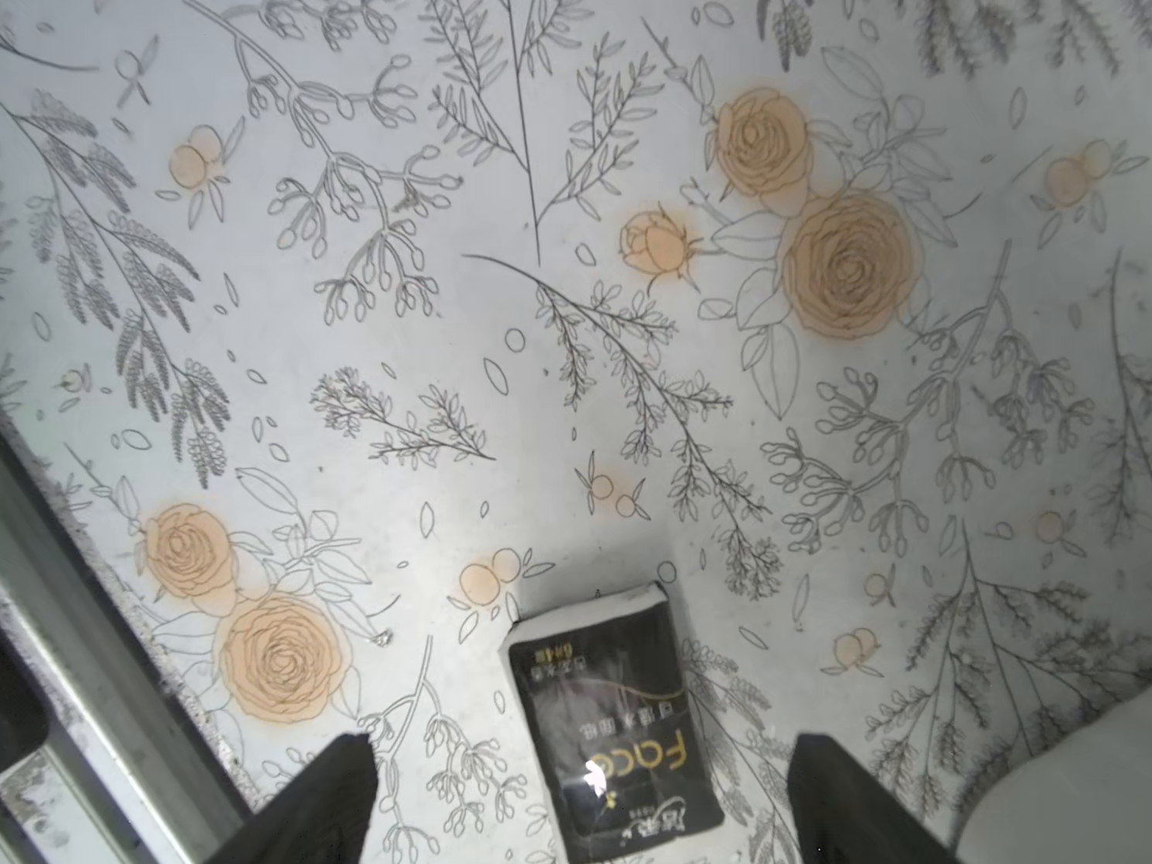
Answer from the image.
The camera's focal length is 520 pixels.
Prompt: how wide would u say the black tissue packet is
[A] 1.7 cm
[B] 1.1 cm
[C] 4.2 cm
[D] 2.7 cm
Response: [C] 4.2 cm

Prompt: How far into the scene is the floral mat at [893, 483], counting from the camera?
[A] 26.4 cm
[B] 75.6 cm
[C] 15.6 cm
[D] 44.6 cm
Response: [C] 15.6 cm

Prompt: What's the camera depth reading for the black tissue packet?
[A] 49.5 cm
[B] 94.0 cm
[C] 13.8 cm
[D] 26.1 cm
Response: [C] 13.8 cm

